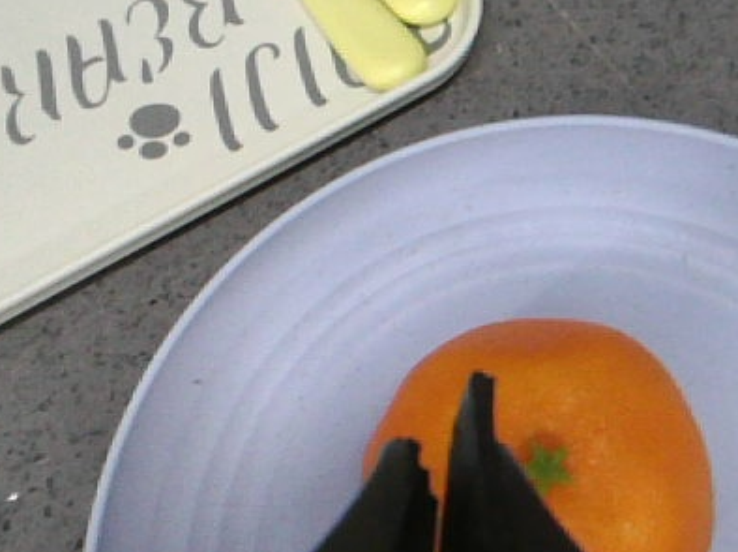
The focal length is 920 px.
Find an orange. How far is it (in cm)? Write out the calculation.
Location: (592, 414)
Opposite edges: (419, 365), (712, 512)
Apparent size = √((712 - 419)² + (512 - 365)²) = 328 px
True size ≈ 6.6 cm
Depth = focal length × true size / apparent size = 920 × 6.6 / 328 = 18.5 cm
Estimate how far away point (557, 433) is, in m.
0.176
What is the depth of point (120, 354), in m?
0.250
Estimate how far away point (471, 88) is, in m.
0.283
